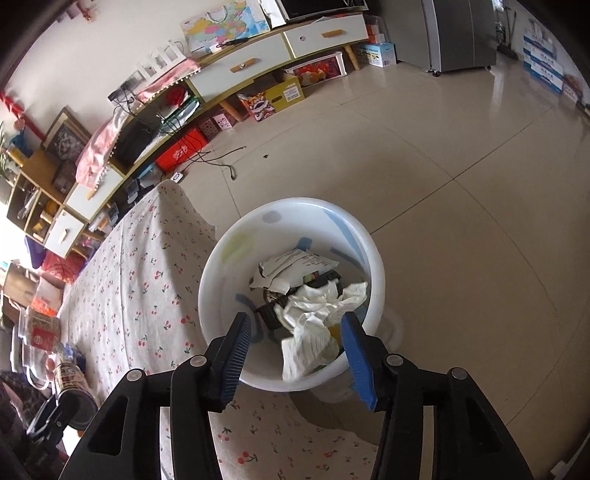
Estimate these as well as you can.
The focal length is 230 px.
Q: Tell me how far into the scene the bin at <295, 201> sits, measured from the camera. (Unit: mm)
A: Approx. 228 mm.
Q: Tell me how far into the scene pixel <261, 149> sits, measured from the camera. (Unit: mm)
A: Approx. 813 mm.
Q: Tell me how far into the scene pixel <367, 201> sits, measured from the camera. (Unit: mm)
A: Approx. 565 mm.
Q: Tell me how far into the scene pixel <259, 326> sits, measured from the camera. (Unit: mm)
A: Approx. 297 mm.
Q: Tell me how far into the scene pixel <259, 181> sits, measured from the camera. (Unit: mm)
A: Approx. 732 mm.
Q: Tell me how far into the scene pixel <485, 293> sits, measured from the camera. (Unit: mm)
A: Approx. 373 mm.
